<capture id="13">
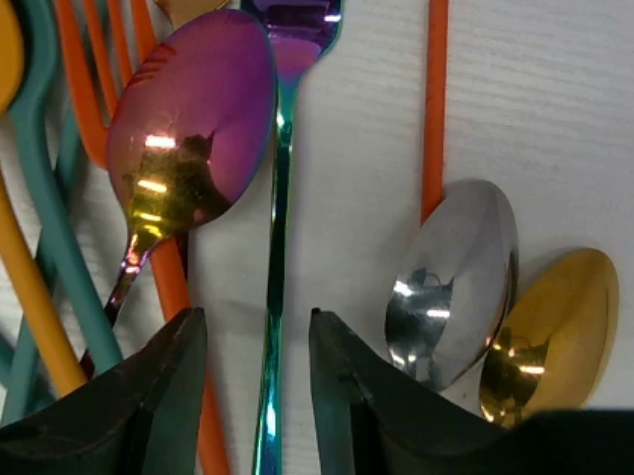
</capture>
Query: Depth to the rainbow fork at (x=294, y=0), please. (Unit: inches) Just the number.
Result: 5.3
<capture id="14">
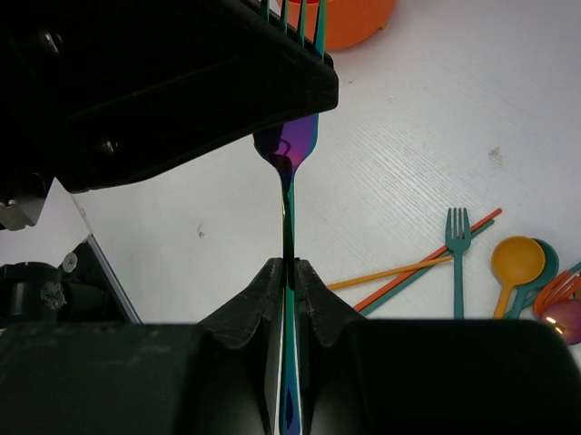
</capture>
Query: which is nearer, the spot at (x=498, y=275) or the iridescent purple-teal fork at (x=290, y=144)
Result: iridescent purple-teal fork at (x=290, y=144)
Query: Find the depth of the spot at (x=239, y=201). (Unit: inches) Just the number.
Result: 18.2
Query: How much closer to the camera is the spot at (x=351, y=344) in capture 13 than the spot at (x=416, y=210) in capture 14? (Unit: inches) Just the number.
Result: 10.2
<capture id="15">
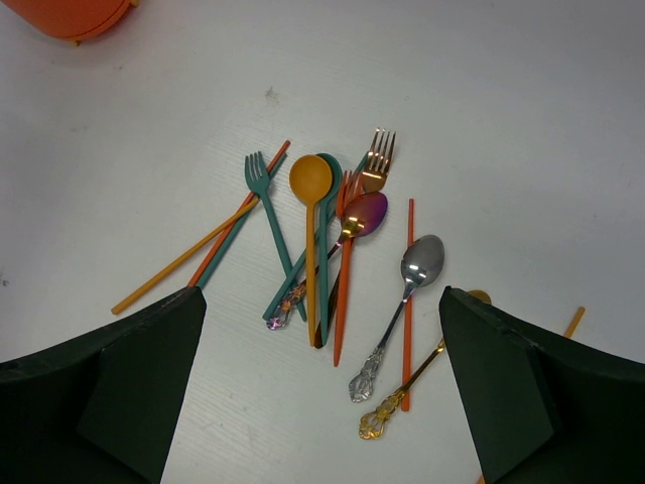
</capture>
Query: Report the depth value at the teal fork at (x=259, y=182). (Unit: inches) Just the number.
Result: 15.3
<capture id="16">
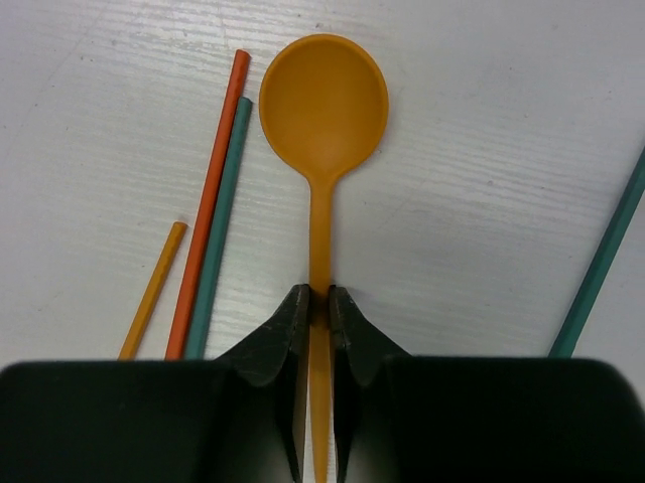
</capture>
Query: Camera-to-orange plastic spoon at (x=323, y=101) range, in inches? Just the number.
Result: 4.9
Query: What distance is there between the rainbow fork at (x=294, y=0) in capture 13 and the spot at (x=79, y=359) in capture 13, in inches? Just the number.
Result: 4.4
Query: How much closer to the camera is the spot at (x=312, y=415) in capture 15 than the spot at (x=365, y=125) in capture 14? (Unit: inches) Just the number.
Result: 3.0
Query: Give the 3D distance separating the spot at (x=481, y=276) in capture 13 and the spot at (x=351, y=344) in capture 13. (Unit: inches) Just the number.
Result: 1.8
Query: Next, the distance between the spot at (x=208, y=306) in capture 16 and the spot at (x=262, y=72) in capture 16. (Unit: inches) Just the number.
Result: 3.5
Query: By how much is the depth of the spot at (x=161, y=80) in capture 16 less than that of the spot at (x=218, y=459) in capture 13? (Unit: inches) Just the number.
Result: 1.3
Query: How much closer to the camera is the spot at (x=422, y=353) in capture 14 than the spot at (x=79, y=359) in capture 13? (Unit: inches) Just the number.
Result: 5.1
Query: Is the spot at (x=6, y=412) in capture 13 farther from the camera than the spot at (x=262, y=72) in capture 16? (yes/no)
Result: Yes.
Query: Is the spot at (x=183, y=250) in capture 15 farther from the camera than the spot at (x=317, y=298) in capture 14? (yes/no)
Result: Yes.
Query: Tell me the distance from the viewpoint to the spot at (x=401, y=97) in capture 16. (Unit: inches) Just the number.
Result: 5.3
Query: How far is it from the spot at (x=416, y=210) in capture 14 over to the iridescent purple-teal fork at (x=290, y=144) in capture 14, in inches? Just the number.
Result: 11.3
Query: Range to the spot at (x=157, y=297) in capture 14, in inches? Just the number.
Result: 18.5
